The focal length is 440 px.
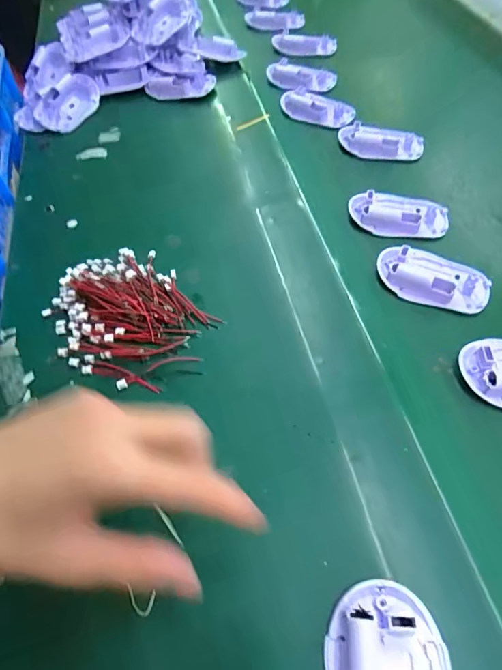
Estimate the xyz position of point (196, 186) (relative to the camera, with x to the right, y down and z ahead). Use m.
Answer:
(-0.057, -0.157, 0.463)

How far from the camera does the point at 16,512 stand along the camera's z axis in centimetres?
18.7

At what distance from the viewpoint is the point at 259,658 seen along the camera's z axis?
0.788 feet

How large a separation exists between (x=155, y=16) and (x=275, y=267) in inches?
17.22

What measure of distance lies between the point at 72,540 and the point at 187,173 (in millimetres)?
386

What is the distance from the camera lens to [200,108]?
55.7 cm

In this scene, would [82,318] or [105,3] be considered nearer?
[82,318]

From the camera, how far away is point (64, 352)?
358 mm

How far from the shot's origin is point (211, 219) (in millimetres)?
447

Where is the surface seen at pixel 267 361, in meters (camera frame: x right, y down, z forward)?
(0.013, 0.021, 0.346)

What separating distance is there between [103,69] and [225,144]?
23.3cm

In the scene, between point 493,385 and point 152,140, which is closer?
point 493,385

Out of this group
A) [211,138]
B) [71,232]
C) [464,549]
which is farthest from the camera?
[211,138]

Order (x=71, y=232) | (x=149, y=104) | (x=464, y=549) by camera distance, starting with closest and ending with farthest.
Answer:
(x=464, y=549) < (x=71, y=232) < (x=149, y=104)

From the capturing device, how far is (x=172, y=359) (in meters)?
0.349

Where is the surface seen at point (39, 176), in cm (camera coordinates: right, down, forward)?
(-24.7, -18.5, 51.0)

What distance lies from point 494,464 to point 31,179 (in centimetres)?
54.1

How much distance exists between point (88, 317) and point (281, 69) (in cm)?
44.6

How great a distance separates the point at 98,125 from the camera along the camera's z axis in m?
0.563

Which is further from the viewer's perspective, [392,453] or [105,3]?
[105,3]

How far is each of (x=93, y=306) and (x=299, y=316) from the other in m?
0.177

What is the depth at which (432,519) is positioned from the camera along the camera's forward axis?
0.305m

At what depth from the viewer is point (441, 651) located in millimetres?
231
